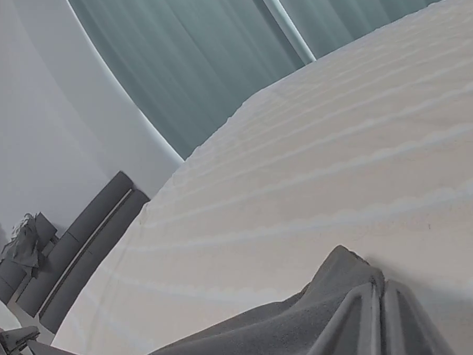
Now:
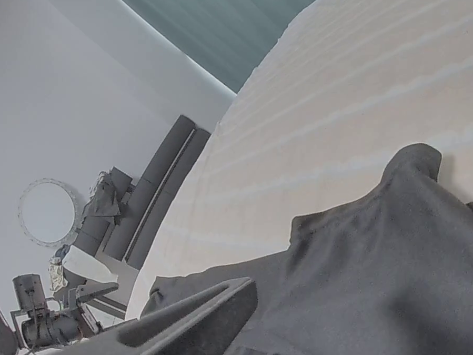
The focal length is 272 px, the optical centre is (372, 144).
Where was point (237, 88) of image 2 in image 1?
[184, 154]
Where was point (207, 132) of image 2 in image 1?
[144, 196]
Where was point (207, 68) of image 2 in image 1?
[157, 126]
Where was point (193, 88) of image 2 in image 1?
[138, 144]
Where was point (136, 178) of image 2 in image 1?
[61, 230]
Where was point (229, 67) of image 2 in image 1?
[179, 129]
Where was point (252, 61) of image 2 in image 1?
[204, 128]
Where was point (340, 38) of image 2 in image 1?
[279, 155]
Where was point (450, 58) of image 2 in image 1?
[401, 276]
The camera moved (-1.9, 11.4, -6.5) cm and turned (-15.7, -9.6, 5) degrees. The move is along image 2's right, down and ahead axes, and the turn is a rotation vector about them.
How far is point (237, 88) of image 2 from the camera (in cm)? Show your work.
In image 1: (184, 154)
Lens distortion: too large to triangulate
Estimated depth: about 226.5 cm
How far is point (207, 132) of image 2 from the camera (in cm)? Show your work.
In image 1: (144, 196)
Lens distortion: too large to triangulate
Estimated depth: about 206.4 cm
